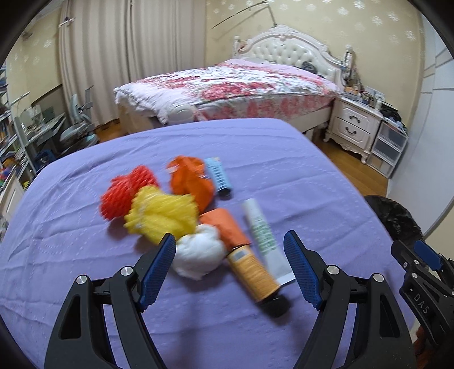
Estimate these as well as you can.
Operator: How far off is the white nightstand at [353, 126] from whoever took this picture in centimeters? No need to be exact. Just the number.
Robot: 130
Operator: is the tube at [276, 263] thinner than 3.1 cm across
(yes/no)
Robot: Yes.
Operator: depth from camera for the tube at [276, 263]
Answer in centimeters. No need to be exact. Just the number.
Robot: 15
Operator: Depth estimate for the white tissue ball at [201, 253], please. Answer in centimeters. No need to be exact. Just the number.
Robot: 13
